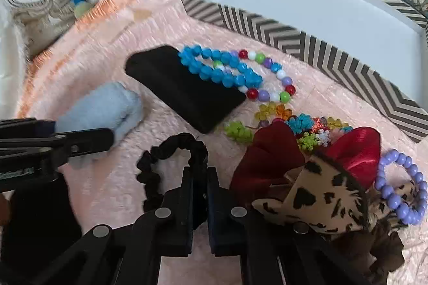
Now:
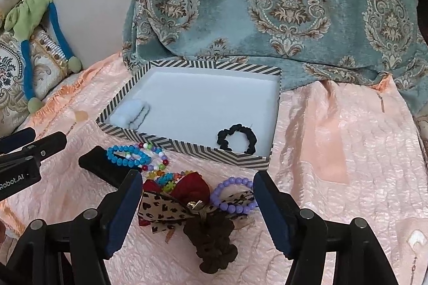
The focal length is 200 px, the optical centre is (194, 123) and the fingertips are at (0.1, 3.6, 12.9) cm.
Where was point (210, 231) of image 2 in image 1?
[384, 263]
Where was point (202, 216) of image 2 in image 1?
[372, 227]
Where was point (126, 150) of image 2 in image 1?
[217, 58]
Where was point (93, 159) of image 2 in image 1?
[154, 62]
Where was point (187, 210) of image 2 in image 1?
[362, 213]
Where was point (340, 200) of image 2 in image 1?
out of view
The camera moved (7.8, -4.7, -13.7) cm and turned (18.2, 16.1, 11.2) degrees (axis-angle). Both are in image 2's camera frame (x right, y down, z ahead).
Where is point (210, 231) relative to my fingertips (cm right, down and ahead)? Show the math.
In image 1: (384, 263)
Lens distortion: too large to triangulate
Depth ≈ 18.8 cm
Right of the camera ≈ 1.6 cm
Down from the camera ≈ 11.3 cm
Offset = (right, down, depth) - fingertips = (1.6, 11.3, 18.8) - (0.1, 3.6, 12.9) = (1.5, 7.7, 5.9) cm
Between the fingers? no
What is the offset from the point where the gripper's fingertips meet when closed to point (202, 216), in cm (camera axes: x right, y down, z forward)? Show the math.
In image 1: (372, 227)
Lens distortion: too large to triangulate
Depth ≈ 20.7 cm
Right of the camera ≈ 0.9 cm
Down from the camera ≈ 10.5 cm
Offset = (right, down, depth) - fingertips = (0.9, 10.5, 20.7) - (0.1, 3.6, 12.9) = (0.8, 6.9, 7.8) cm
Between the fingers? no
